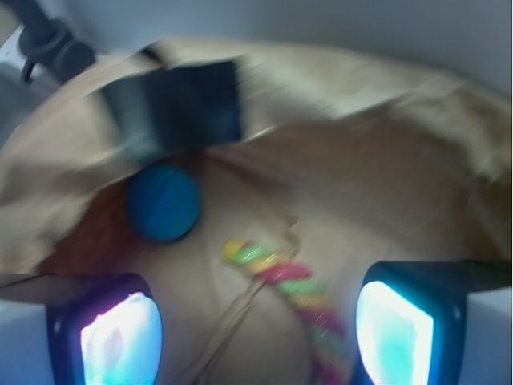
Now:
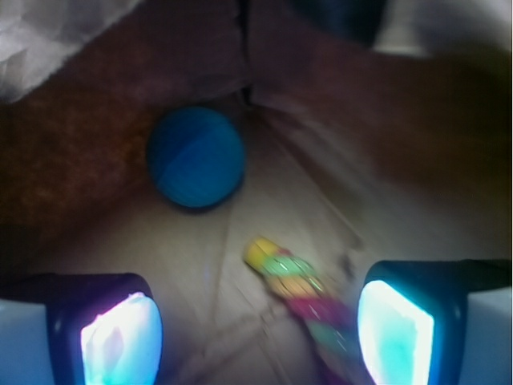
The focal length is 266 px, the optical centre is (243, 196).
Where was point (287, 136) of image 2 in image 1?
[222, 159]
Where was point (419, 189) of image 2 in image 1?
[321, 168]
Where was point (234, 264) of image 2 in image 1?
[216, 266]
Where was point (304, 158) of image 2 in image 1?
[240, 171]
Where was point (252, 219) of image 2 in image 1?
[219, 229]
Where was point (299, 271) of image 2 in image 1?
[263, 252]
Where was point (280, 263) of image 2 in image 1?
[247, 253]
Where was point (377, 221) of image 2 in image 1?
[304, 198]
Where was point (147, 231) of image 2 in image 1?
[146, 267]
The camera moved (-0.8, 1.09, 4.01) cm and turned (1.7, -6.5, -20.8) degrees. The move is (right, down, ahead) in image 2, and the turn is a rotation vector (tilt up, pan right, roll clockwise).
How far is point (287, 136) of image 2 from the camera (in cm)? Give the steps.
Match in image 1: (222, 159)
Lens distortion: small
Without the rotation = (222, 159) rotated by (-1.7, 6.5, 20.8) degrees = (265, 167)
Shift in y = 167 − 136 = 31 px
Pixels from centre = 167 − 196 = -29 px
Depth = (focal length × move down − pixels from centre × move ahead) / shift = (266 × 1.09 − (-29) × 4.01) / 31 = (289.94 − (-116.29)) / 31 = 406.23 / 31 = 13.1 cm
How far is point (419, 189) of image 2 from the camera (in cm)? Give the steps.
Match in image 1: (321, 168)
Lens distortion: too large to triangulate
Depth ≈ 10.1 cm
